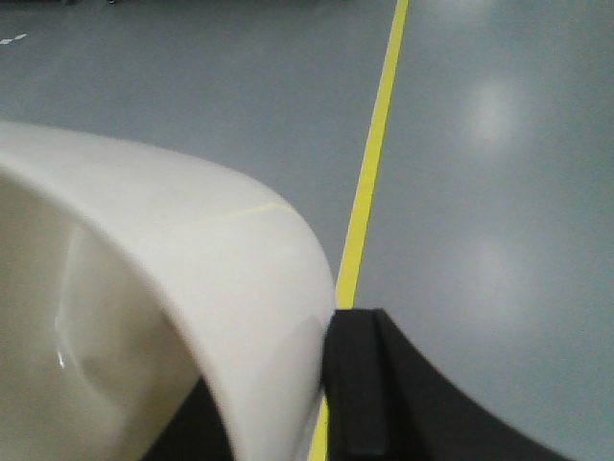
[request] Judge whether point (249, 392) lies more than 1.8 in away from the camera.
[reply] yes
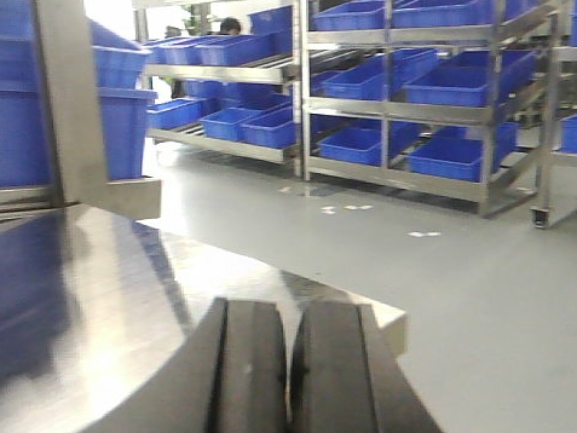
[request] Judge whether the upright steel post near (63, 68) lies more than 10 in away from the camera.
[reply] yes
